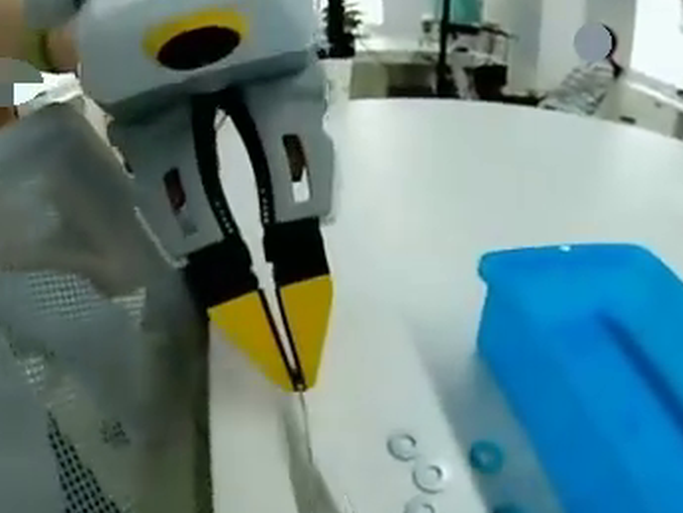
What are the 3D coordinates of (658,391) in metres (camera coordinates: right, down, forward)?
(0.171, 0.060, 0.170)

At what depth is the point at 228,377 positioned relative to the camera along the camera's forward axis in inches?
7.69

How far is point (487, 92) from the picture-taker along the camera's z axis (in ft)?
7.74

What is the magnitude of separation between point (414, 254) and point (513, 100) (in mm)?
2486

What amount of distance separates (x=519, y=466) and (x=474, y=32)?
6.271ft

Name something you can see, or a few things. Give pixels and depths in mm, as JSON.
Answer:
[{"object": "washers", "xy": [418, 480], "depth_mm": 145}]

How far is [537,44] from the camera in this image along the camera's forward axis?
372.8cm

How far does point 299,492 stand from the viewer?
143mm

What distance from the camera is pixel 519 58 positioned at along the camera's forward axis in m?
3.89

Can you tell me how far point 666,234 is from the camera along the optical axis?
0.34 metres

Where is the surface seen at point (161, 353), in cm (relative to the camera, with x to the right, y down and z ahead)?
(-9.5, 4.7, 20.1)

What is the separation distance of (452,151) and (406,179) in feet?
0.38

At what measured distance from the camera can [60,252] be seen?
0.568 ft

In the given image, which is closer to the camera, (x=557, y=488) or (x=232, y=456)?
(x=557, y=488)

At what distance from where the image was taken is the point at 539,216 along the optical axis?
339mm

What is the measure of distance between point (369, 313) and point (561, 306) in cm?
10.8

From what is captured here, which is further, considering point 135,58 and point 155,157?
point 155,157

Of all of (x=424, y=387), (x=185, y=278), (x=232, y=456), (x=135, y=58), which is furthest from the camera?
(x=185, y=278)
